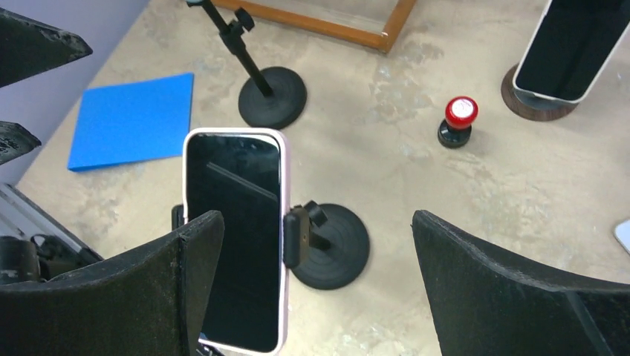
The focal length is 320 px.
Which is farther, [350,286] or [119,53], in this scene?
[119,53]

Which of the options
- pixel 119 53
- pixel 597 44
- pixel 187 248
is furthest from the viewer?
pixel 119 53

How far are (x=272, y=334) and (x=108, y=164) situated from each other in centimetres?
49.4

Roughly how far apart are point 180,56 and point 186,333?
23.87 inches

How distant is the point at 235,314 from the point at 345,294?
218 millimetres

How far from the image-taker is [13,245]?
397 millimetres

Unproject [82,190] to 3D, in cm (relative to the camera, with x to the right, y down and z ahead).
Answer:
(-41.6, 1.2, 55.8)

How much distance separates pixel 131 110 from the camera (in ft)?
1.89

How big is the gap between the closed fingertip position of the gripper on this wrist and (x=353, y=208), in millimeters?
292

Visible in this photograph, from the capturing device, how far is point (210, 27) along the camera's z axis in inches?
23.67

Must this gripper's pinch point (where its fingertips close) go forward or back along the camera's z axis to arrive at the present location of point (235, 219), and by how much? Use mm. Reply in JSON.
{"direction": "forward", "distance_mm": 62}

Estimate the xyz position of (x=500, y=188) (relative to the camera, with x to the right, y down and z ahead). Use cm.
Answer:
(22.4, 0.6, 40.2)

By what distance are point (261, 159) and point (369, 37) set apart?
0.36 metres

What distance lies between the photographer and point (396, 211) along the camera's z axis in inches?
16.67

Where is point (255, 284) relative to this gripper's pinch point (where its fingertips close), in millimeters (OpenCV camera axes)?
(-41, 51, 61)

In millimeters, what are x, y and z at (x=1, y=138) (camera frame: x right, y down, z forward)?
(-144, -20, 144)

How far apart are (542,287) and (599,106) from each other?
473 millimetres

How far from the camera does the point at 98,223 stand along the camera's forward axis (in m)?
0.53

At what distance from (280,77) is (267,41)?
0.10 metres

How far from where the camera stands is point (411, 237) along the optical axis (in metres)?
0.41

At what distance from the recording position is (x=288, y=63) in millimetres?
533

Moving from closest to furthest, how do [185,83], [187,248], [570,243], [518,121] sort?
[187,248], [570,243], [518,121], [185,83]

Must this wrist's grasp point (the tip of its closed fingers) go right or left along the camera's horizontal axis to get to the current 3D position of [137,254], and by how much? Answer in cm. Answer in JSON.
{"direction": "left", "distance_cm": 5.1}

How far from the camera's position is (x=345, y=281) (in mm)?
403

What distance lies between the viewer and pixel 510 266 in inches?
3.23

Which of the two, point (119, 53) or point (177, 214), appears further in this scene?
point (119, 53)

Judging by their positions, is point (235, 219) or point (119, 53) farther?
point (119, 53)
